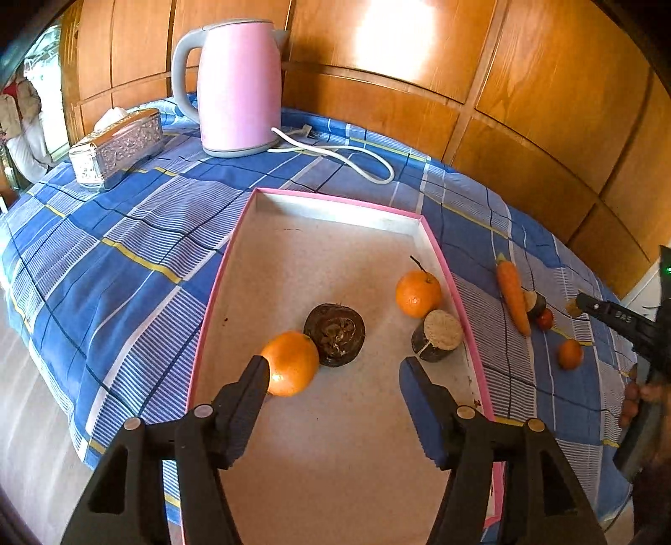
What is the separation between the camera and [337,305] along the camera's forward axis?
0.18 m

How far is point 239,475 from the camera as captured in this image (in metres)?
0.12

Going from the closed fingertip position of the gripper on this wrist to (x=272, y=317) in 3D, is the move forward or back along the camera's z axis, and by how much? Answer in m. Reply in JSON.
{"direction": "forward", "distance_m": 0.058}

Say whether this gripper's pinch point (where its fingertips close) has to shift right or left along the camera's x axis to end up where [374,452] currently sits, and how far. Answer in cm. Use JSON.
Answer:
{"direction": "right", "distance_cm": 2.6}

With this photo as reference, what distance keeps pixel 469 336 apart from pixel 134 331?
260mm

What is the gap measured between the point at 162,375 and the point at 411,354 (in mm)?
187

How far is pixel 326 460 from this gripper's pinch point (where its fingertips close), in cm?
6.8

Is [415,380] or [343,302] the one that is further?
[343,302]

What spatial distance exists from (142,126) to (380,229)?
0.45m

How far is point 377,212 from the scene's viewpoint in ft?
0.87

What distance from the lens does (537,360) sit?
217mm

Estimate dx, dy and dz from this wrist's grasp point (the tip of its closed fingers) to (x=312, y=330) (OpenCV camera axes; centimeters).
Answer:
(-1.3, -1.0, 3.5)

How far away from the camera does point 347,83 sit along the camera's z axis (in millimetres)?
388

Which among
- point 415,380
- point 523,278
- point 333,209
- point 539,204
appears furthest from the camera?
point 539,204

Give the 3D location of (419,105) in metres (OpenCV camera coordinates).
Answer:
(0.166, -0.363, 0.384)

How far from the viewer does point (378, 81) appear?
37.1 cm

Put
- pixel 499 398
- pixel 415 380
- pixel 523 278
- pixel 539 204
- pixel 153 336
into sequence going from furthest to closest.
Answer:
pixel 539 204 > pixel 523 278 > pixel 499 398 > pixel 153 336 > pixel 415 380

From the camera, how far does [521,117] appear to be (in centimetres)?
31.0

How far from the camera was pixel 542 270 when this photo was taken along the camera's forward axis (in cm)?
33.4

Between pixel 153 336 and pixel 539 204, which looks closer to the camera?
pixel 153 336

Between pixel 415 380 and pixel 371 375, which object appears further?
pixel 371 375

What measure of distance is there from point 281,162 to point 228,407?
0.38 m

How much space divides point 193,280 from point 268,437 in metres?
0.14

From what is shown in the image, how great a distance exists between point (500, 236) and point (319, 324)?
36.0 centimetres

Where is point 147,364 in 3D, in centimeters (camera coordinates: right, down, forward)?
(-13.3, 5.2, 14.3)

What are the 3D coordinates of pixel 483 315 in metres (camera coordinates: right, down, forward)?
(0.159, 0.025, 0.241)

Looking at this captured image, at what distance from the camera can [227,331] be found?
0.17 meters
